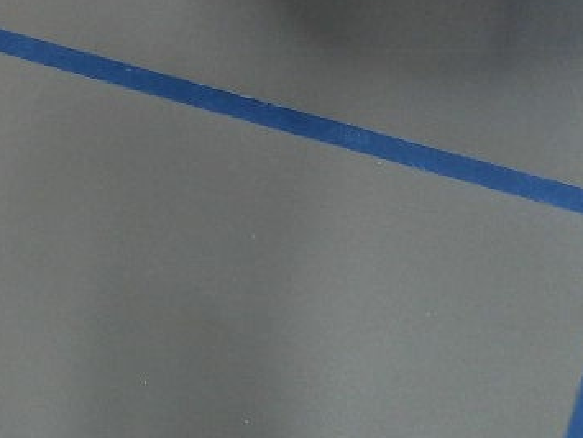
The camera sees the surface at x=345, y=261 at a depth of 32 centimeters.
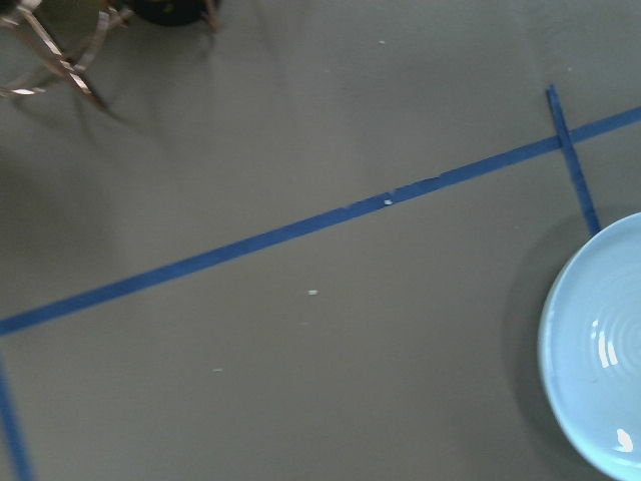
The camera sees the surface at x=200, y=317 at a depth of 30 centimeters.
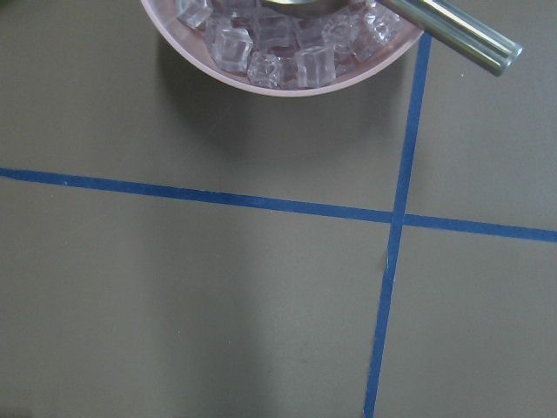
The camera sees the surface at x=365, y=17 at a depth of 28 centimeters.
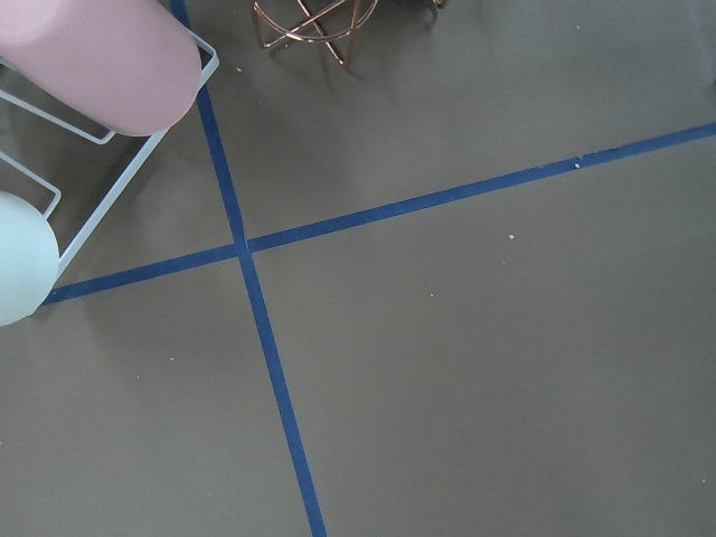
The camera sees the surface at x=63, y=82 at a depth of 24 centimeters.
